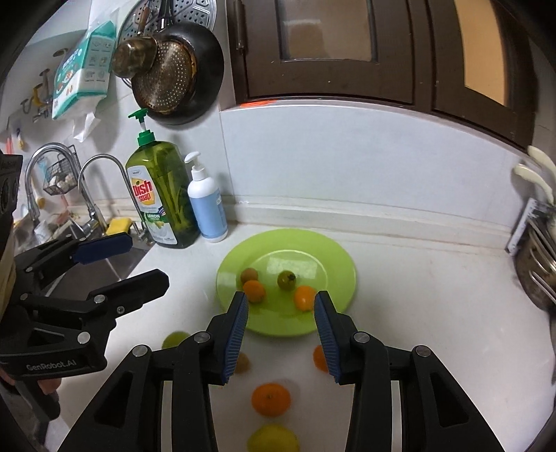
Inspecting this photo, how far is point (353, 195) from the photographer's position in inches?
15.64

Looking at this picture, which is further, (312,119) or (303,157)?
(303,157)

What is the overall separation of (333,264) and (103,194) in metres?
0.786

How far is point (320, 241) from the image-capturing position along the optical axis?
0.384m

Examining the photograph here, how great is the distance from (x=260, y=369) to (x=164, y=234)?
32.1 centimetres

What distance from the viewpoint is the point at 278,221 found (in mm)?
459

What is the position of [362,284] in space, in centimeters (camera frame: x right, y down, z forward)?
(13.7, 9.4, 31.8)

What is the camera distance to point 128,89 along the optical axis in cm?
34.3

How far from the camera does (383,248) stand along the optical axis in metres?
0.379

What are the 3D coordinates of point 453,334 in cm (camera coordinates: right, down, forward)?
(26.5, 15.9, 21.0)

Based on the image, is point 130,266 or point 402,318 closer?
point 402,318

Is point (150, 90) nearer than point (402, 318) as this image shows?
No

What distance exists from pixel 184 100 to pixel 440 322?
56.6 centimetres

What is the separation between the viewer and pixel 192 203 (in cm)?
38.3

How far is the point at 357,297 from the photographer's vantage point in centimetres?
30.0

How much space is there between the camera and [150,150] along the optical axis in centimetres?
32.1

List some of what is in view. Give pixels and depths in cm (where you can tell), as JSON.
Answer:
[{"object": "lime-green plate", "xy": [334, 250], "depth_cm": 36.2}, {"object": "yellow fruit", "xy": [273, 439]}]

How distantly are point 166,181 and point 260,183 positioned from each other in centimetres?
18.7
